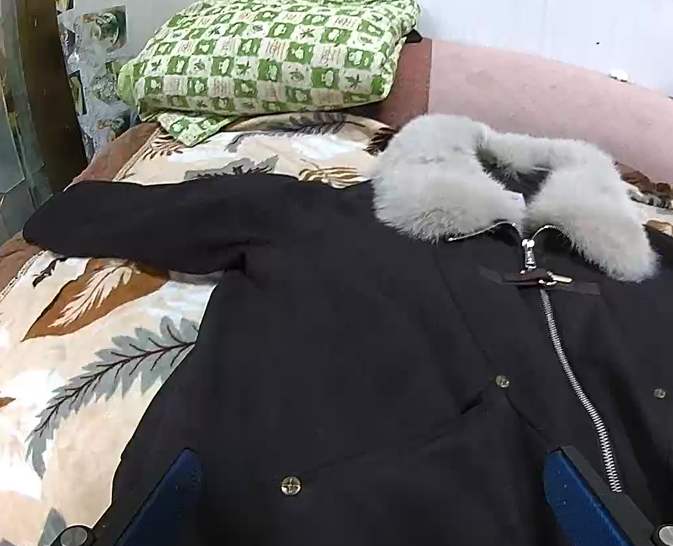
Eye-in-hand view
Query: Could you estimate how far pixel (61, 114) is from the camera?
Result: about 0.832m
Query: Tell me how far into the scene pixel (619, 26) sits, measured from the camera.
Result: about 0.683m
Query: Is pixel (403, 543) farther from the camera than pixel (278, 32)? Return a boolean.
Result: false
